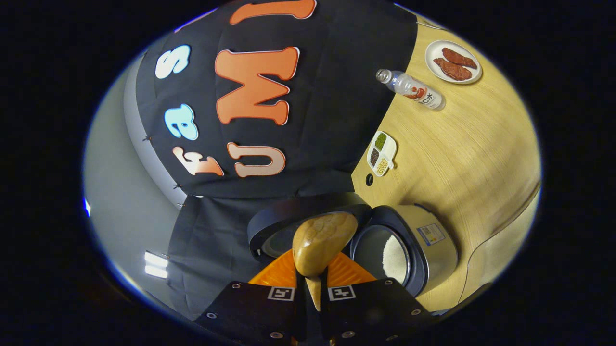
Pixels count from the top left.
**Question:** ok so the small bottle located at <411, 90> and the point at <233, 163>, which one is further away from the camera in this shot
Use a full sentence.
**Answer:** Between the point at <233, 163> and the small bottle located at <411, 90>, the one that lies farther from the camera is the point at <233, 163>.

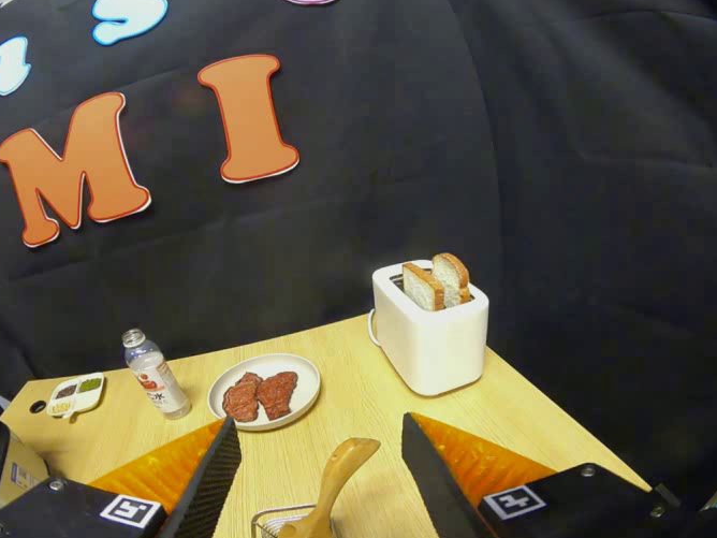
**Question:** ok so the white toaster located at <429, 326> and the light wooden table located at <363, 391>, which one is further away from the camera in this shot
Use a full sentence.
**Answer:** Between the light wooden table located at <363, 391> and the white toaster located at <429, 326>, the one that lies farther from the camera is the light wooden table.

